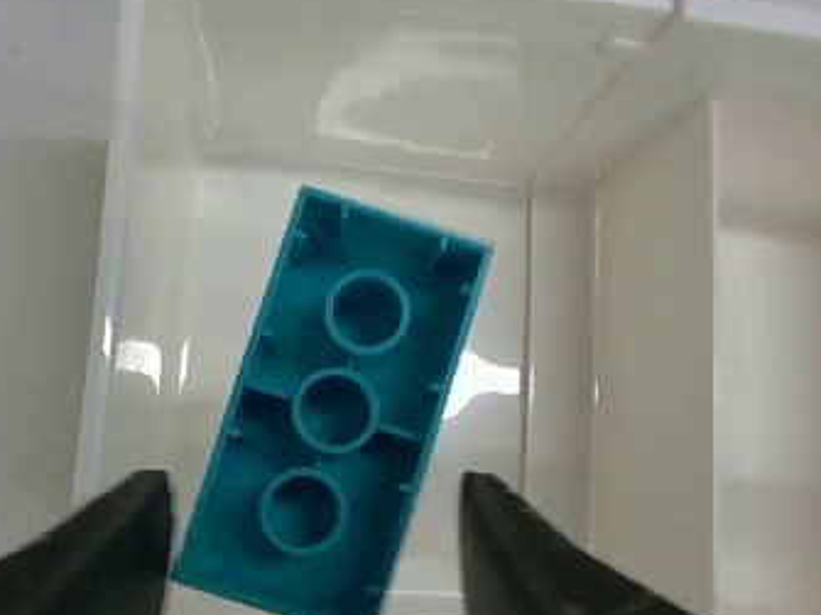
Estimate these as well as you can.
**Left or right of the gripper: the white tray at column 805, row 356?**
right

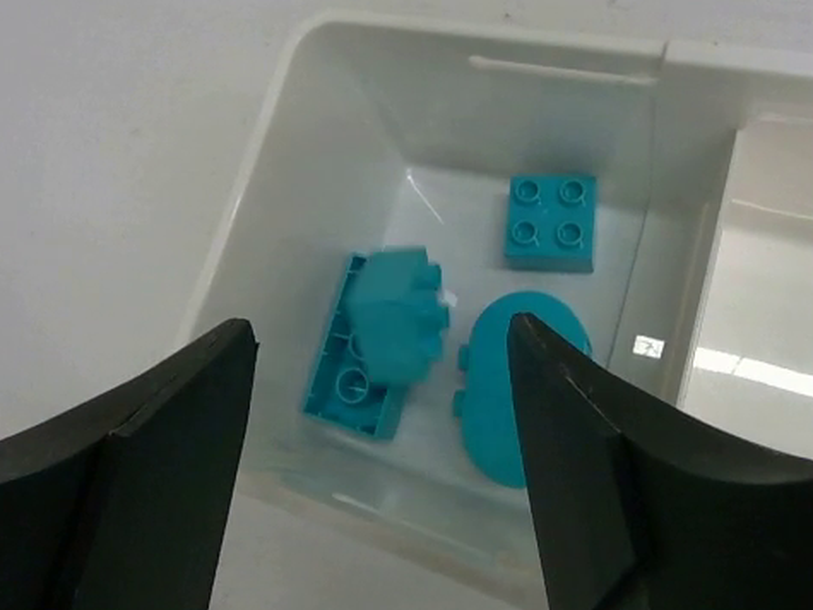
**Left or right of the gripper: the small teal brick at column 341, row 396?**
left

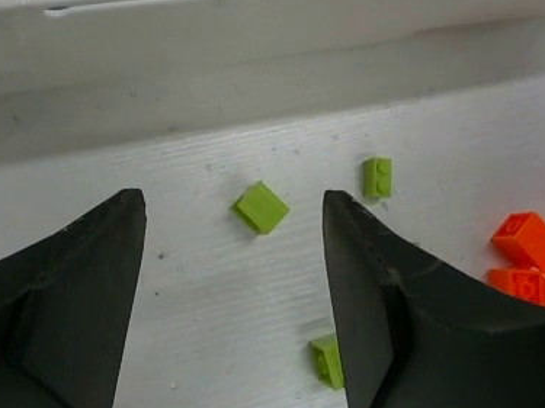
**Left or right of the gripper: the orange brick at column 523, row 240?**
right

